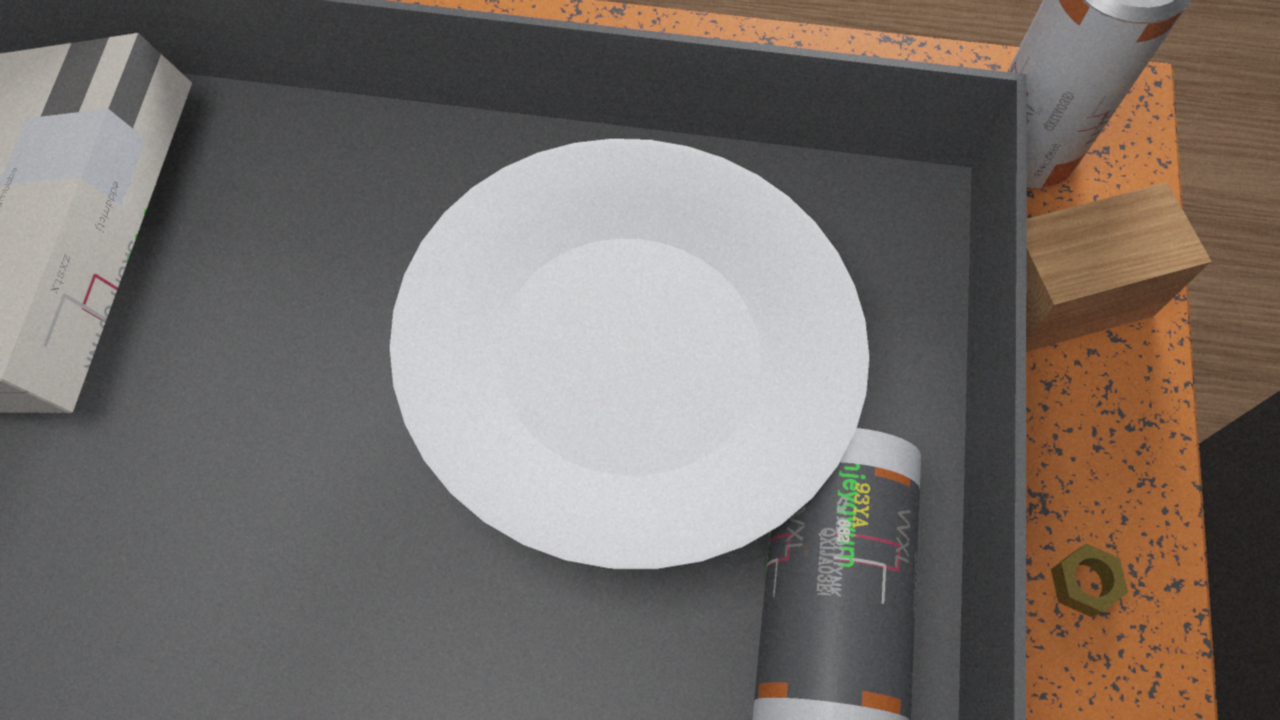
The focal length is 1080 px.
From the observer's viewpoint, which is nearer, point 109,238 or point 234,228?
point 109,238

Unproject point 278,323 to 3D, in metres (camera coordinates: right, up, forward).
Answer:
(-0.174, 0.018, 0.522)

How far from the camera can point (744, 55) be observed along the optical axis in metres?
0.502

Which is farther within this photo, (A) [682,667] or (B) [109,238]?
(B) [109,238]

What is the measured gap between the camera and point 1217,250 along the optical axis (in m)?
1.573

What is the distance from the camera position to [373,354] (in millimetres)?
516

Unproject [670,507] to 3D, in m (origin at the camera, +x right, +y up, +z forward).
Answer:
(0.012, -0.058, 0.429)

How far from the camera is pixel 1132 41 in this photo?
0.447m

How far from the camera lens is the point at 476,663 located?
1.512 ft

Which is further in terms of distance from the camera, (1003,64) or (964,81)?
(1003,64)

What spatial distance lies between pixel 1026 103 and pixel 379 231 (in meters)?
0.317

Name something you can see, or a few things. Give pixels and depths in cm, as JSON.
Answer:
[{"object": "plate", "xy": [629, 353], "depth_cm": 46.5}]

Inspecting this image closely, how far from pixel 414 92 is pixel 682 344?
21.3 cm

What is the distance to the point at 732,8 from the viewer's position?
1739 mm

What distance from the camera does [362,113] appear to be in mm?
569

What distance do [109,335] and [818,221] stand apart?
350 millimetres

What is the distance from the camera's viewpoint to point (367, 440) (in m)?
0.499
